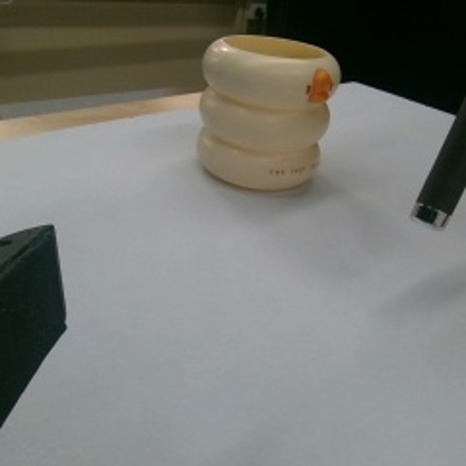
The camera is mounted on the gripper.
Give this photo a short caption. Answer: Cream ringed cup on a white tabletop
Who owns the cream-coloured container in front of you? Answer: I can't tell from the photo.
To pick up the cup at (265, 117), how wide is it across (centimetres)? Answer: 9.6 centimetres
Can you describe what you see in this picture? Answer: A cream-coloured cup shaped like stacked rings, with an orange beak-like detail, stands on a white surface, with dark objects reaching in from the left and right edges.
